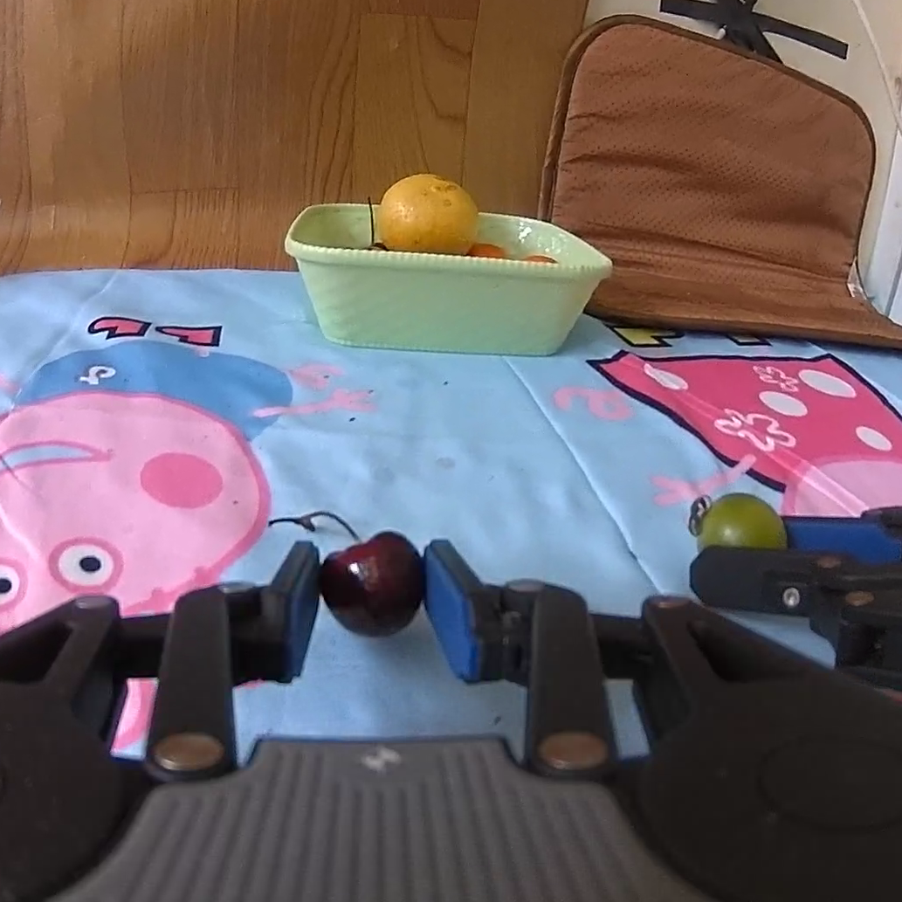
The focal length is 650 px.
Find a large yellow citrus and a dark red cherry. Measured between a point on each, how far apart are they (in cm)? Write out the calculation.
Large yellow citrus: at (424, 213), depth ~ 40.1 cm
Dark red cherry: at (371, 583), depth ~ 13.9 cm
Difference across the image ~ 16.4 cm
Depth difference = 40.1 - 13.9 = 26.2 cm
Straight-line distance = sqrt(difference across the image**2 + depth difference**2) = sqrt(16.4**2 + 26.2**2) = 30.9 cm
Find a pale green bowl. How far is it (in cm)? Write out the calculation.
Position in the image: (381, 299)
Edges: (299, 271), (592, 292)
Apparent size = sqrt((592 - 299)**2 + (292 - 271)**2) = 294 px
Actual size ~ 15.1 cm
Depth = focal length * actual size / apparent size = 650 * 15.1 / 294 = 33.4 cm
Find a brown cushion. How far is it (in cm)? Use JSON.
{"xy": [720, 174], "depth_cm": 50.0}
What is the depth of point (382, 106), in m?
0.47
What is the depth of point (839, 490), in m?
0.23
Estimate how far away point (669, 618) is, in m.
0.09
